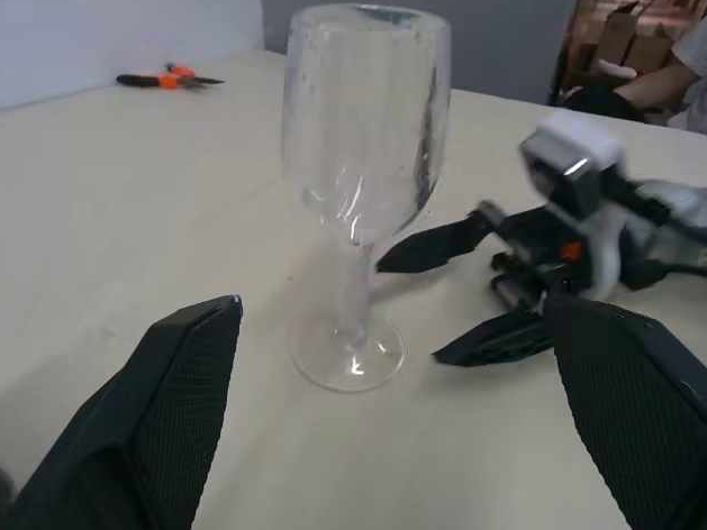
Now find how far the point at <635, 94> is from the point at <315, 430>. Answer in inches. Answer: about 43.5 in
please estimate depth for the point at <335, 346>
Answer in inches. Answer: about 10.4 in
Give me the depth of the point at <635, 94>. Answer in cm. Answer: about 97.9 cm
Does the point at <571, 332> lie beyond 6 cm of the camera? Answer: yes
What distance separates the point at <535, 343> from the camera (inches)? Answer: about 9.3 in
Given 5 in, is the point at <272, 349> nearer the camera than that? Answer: no
